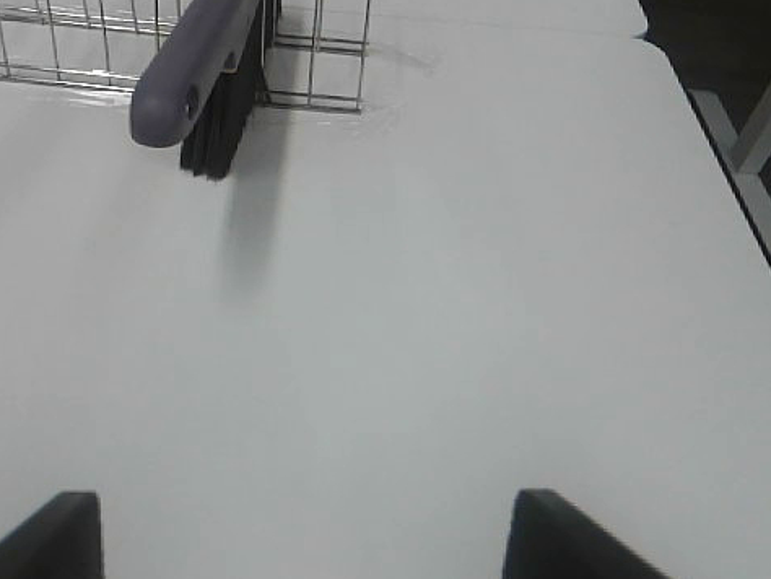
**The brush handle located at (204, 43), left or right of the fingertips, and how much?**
4.4 centimetres to the left

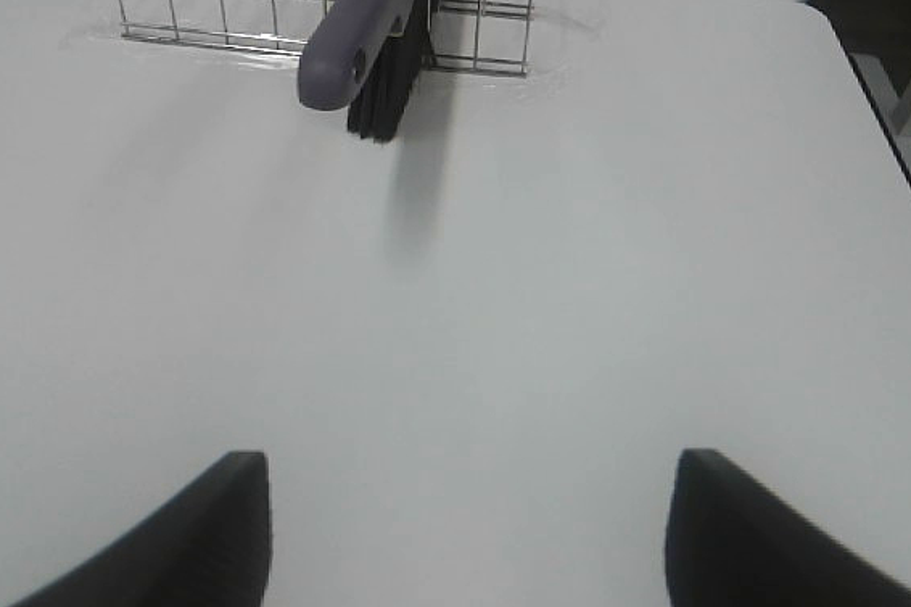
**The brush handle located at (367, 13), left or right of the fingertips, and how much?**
4.5 centimetres to the left

